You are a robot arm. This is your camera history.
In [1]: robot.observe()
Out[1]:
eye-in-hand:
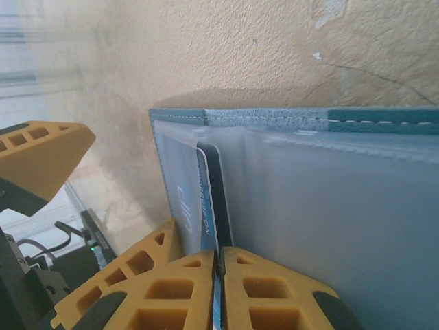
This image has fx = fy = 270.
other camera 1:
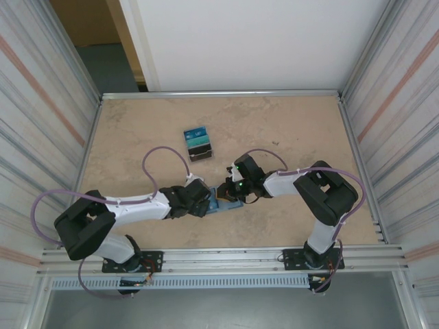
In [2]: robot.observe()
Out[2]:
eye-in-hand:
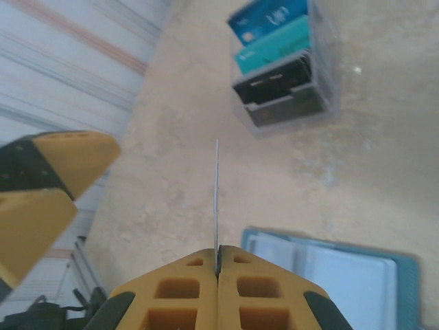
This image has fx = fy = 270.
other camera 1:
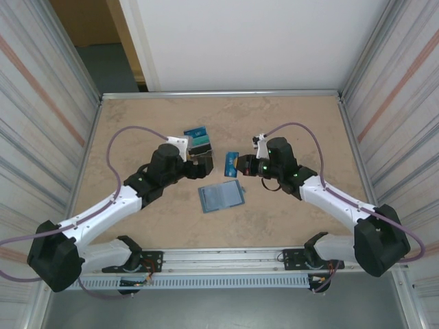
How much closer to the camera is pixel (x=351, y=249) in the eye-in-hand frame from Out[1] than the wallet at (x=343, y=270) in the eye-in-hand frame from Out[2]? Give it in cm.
15.0 centimeters
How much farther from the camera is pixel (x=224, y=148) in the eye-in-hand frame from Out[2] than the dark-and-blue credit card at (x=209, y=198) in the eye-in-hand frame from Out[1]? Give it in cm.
28.1 centimeters
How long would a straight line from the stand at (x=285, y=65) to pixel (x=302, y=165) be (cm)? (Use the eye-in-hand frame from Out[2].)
9.9 centimeters
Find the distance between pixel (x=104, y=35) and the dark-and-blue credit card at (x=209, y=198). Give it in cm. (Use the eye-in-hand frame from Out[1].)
13.6 centimeters
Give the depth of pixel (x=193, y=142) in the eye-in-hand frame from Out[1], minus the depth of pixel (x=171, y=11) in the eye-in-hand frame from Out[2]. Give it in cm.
-56.9 centimeters
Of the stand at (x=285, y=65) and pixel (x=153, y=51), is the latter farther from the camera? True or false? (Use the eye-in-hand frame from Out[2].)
True
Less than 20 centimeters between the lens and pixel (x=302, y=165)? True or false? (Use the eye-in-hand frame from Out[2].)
False
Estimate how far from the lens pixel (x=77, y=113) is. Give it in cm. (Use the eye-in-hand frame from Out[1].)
28.9 centimeters
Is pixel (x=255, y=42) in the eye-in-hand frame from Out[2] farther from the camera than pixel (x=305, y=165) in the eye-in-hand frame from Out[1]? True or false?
True
